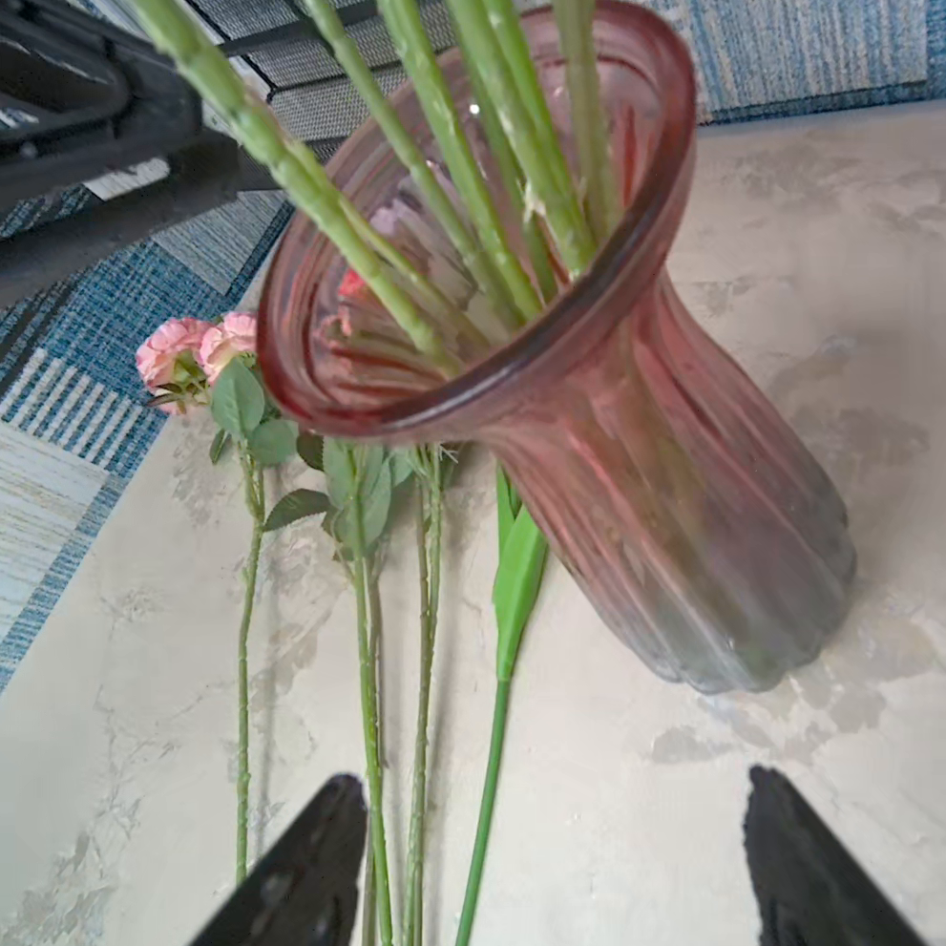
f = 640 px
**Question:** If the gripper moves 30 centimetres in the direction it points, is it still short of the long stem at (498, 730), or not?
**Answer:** no

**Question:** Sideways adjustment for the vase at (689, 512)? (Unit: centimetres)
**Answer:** right by 4 centimetres

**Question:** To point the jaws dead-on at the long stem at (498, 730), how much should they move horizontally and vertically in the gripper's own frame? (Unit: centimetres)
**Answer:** left by 3 centimetres; down by 16 centimetres

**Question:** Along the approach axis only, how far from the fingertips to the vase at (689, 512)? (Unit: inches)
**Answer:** 4 inches

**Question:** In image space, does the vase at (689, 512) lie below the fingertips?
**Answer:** no

